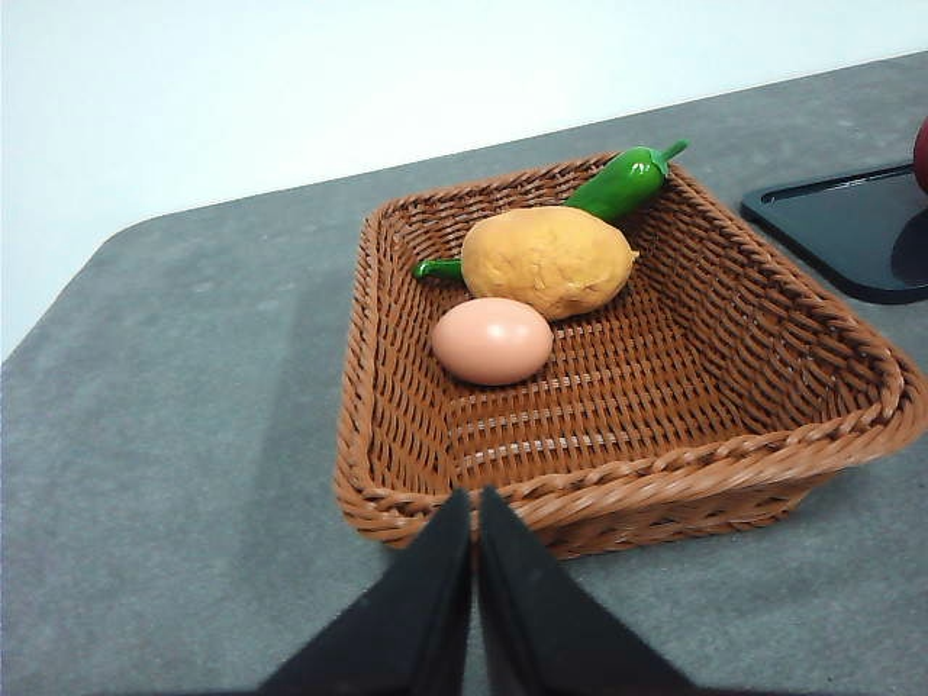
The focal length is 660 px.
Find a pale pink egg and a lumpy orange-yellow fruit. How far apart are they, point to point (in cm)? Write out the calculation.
Pale pink egg: pixel (493, 340), depth ≈ 31.1 cm
Lumpy orange-yellow fruit: pixel (548, 261), depth ≈ 33.9 cm
Gap across the image ≈ 5.0 cm
Depth gap = 33.9 - 31.1 = 2.8 cm
Distance = √(gap across the image² + depth gap²) = √(5.0² + 2.8²) = 5.7 cm
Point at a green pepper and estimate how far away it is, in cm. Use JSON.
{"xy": [622, 181], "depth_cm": 38.6}
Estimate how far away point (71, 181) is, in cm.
66.2
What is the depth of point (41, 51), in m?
0.600
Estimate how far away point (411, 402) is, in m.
0.295
